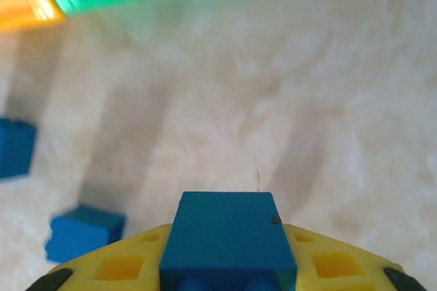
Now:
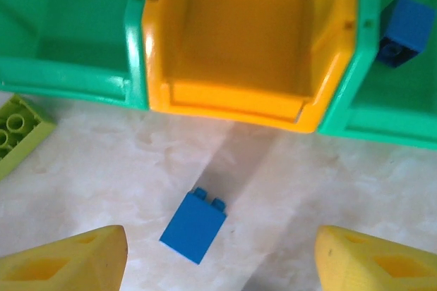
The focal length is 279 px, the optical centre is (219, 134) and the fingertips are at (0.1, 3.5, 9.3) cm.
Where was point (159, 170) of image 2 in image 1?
out of view
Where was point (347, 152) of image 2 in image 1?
[137, 25]
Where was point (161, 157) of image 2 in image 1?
out of view
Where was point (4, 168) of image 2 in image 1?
out of view
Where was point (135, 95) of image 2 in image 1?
out of view
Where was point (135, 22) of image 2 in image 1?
out of view
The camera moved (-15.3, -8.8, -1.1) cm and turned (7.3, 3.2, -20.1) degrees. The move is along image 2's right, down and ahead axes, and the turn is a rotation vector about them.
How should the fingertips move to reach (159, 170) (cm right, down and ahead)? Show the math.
In image 1: out of view, so can't triangulate
Depth by eye: about 22.2 cm
Right of the camera = (x - centre x) * depth / focal length = (159 - 219) * 22.2 / 279 = -4.8 cm
Down from the camera = (y - centre y) * depth / focal length = (170 - 134) * 22.2 / 279 = 2.9 cm
Offset = (right, down, depth) - fingertips = (-4.8, 2.9, 22.2) - (0.1, 3.5, 9.3) = (-4.9, -0.6, 12.9) cm
Between the fingers? no
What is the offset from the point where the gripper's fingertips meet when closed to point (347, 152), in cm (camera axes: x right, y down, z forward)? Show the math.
In image 1: (137, 25)
Lens distortion: small
With the camera's turn undone = (137, 25) rotated by (-7.3, -3.2, 20.1) degrees = (160, 39)
Disparity in x = 160 - 347 = -187 px
Pixels from centre = 160 - 219 = -59 px
Depth = (focal length * move right - pixels from centre * move ahead) / disparity = (279 * (-15.3) - (-59) * (-1.1)) / (-187) = (-4268.7 - 64.9) / (-187) = -4333.6 / (-187) = 23.2 cm
Right of the camera = (x - centre x) * depth / focal length = (347 - 219) * 23.2 / 279 = 10.6 cm
Down from the camera = (y - centre y) * depth / focal length = (152 - 134) * 23.2 / 279 = 1.5 cm
Offset = (right, down, depth) - fingertips = (10.6, 1.5, 23.2) - (0.1, 3.5, 9.3) = (10.5, -2.0, 13.9) cm
Between the fingers? no
